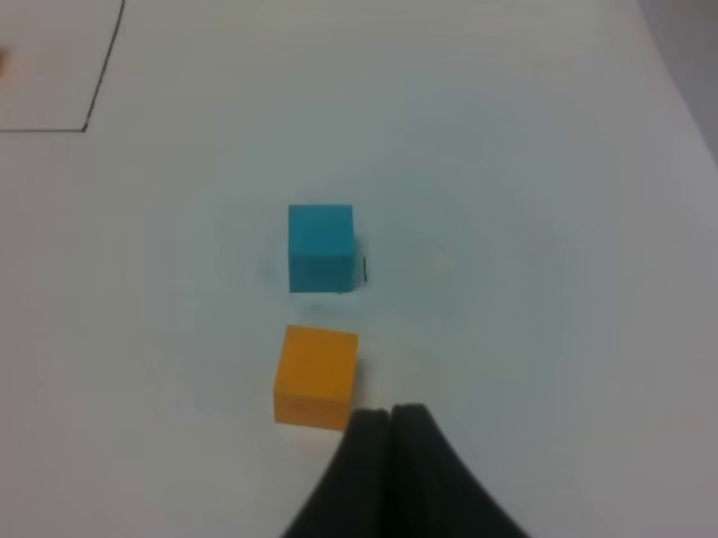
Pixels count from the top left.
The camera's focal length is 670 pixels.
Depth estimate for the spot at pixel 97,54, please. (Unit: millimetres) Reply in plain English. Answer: Looking through the camera, the spot at pixel 97,54 is about 565 millimetres away.
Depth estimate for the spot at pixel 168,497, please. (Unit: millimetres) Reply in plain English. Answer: Looking through the camera, the spot at pixel 168,497 is about 352 millimetres away.
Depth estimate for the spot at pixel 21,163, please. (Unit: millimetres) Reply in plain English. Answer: Looking through the camera, the spot at pixel 21,163 is about 486 millimetres away.
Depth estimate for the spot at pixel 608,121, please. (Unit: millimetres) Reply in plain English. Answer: Looking through the camera, the spot at pixel 608,121 is about 552 millimetres away.
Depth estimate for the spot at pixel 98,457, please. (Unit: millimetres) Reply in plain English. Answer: Looking through the camera, the spot at pixel 98,457 is about 362 millimetres away.
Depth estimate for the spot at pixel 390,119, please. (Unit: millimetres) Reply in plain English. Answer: Looking through the camera, the spot at pixel 390,119 is about 540 millimetres away.
